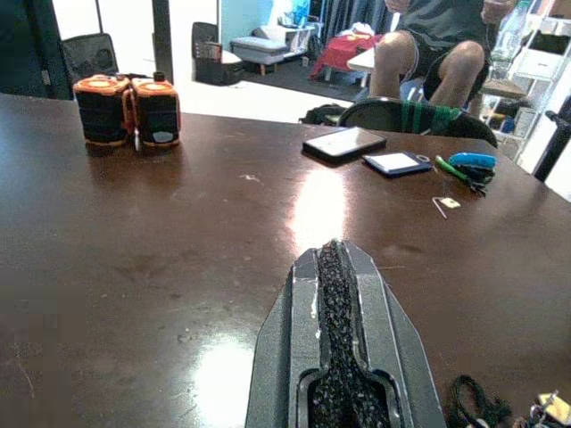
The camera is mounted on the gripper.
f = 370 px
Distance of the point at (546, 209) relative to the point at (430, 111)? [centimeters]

Best guess: 44.2 centimeters.

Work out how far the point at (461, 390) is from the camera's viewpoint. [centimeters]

Its depth is about 25.6 centimeters.

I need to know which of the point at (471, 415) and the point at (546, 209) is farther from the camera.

The point at (546, 209) is deeper.

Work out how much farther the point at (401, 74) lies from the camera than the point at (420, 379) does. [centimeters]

That's about 108.2 centimeters.

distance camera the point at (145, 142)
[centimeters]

The camera is 56.3 centimeters from the point at (145, 142).

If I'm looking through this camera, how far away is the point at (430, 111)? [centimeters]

Looks like 89.1 centimeters.

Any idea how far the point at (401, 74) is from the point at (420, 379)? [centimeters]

I'd say 123.2 centimeters.

